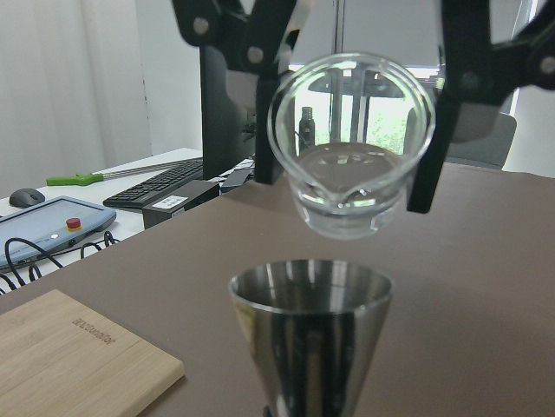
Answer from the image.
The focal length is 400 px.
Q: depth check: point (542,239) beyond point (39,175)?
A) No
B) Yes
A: A) No
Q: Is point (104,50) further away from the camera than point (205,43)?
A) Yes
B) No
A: A) Yes
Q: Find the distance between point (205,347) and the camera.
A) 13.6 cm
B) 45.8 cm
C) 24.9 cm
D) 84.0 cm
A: B) 45.8 cm
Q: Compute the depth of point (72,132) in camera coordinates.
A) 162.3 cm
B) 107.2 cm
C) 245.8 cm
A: C) 245.8 cm
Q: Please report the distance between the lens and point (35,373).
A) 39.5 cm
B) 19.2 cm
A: A) 39.5 cm
